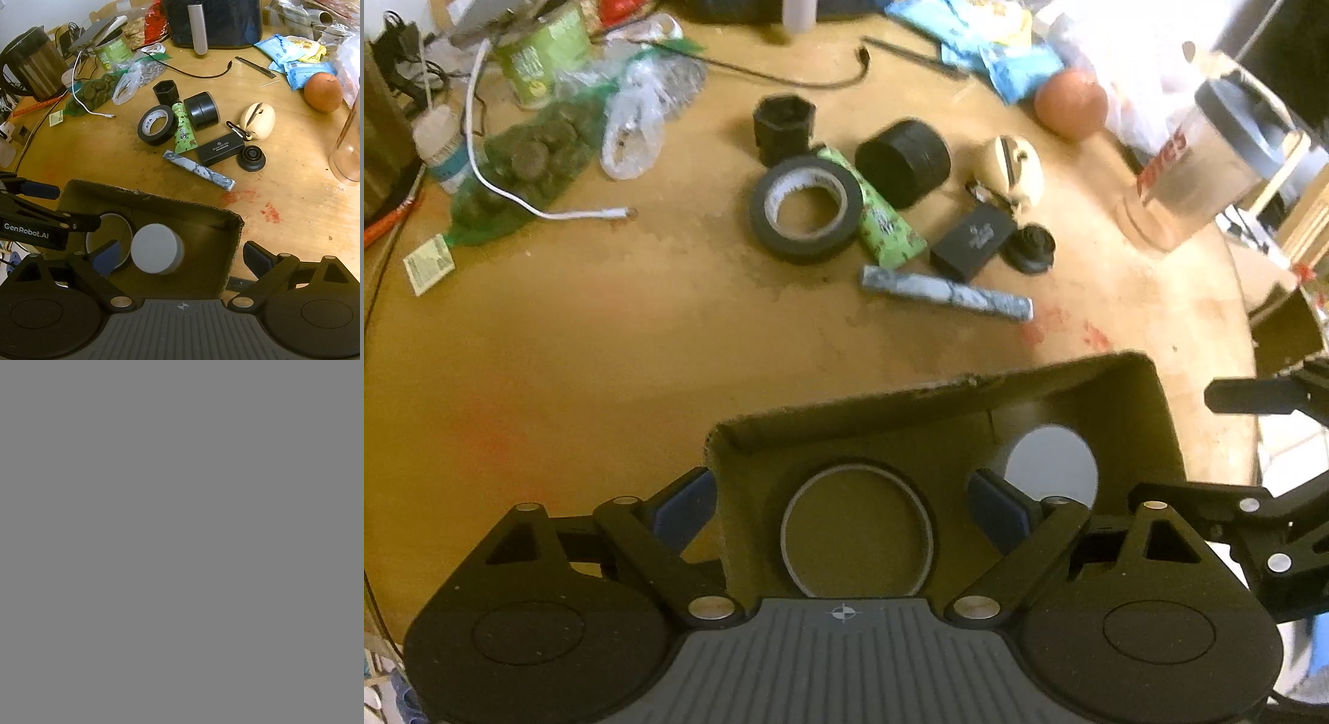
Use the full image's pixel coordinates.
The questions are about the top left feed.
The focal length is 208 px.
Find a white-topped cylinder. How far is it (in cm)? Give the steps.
Pixel: (156, 250)
Opposite edges: (130, 249), (184, 249)
Size in pixels = 184 - 130 = 54 px
Real size ≈ 5.9 cm
Distance from the camera = focal length × real size / size in pixels = 208 × 5.9 / 54 = 22.7 cm
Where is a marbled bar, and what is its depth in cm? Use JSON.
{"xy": [199, 170], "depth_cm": 28.7}
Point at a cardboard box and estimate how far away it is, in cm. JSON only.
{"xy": [236, 221], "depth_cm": 19.8}
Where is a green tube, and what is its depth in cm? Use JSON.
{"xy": [183, 130], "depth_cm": 31.4}
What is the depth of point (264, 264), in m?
0.098
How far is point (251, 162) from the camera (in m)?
0.266
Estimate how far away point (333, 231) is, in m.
0.226
